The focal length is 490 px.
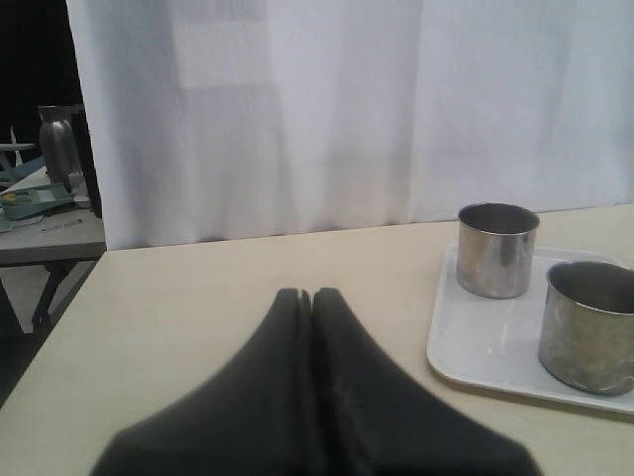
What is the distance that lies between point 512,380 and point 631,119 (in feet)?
1.572

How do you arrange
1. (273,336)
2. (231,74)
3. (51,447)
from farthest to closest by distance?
(231,74) → (51,447) → (273,336)

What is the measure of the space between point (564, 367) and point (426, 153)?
0.365 metres

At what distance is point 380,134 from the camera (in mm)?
683

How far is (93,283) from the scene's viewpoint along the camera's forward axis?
0.617m

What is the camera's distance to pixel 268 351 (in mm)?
85

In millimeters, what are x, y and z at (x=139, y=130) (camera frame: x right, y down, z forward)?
(-232, -113, 646)

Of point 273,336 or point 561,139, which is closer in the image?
point 273,336

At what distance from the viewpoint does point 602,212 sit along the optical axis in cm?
73.2

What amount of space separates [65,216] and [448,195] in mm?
721

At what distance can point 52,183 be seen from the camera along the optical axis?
3.486 ft

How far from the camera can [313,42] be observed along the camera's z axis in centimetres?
62.8

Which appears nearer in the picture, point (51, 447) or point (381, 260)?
point (51, 447)

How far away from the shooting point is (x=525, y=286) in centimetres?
54.3

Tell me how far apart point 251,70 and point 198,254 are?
0.845 feet

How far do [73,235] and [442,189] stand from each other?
0.636m

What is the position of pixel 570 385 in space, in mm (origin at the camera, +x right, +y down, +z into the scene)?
(212, 141, 410)

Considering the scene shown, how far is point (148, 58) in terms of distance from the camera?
616 millimetres

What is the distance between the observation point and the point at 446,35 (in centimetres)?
63.5

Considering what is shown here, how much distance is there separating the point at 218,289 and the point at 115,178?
22.1 cm

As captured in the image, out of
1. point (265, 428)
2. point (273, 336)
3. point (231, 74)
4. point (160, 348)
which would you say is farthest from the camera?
point (231, 74)

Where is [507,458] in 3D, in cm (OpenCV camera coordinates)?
(2.1, 2.6, 5.3)

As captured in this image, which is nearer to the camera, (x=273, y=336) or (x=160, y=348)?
(x=273, y=336)
